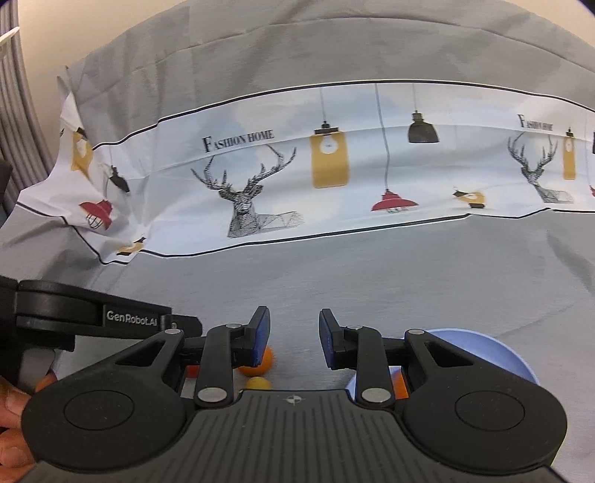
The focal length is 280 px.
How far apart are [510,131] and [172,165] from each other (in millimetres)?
669

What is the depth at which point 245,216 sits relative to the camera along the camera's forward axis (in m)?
0.480

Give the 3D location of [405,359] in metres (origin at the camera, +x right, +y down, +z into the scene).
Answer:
(0.038, 0.038, 0.085)

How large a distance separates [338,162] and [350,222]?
4.42 inches

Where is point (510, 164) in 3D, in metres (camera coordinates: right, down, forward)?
(0.446, -0.177, 0.427)

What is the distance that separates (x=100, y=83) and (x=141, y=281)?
43.5 cm

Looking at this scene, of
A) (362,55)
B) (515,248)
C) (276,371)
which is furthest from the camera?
(362,55)

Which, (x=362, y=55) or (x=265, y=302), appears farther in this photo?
(x=362, y=55)

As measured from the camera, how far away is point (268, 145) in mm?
465

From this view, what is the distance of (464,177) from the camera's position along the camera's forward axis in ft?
1.457

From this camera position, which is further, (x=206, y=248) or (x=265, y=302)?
(x=206, y=248)

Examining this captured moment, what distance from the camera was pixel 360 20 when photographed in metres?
0.349

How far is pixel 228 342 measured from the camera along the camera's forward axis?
8.5 cm

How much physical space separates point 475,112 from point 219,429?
574mm

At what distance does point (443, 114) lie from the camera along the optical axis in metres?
0.406

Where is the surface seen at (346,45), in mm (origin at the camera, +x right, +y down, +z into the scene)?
(87, -349, 376)

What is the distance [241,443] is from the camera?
0.140 feet

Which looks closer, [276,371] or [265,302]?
[276,371]

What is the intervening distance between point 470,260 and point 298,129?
0.346 metres

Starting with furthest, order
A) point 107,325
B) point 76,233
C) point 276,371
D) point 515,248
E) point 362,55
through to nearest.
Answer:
point 362,55 → point 76,233 → point 515,248 → point 276,371 → point 107,325

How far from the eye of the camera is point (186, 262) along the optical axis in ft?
1.327

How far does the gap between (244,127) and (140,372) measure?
463 millimetres

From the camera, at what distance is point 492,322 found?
0.819 ft
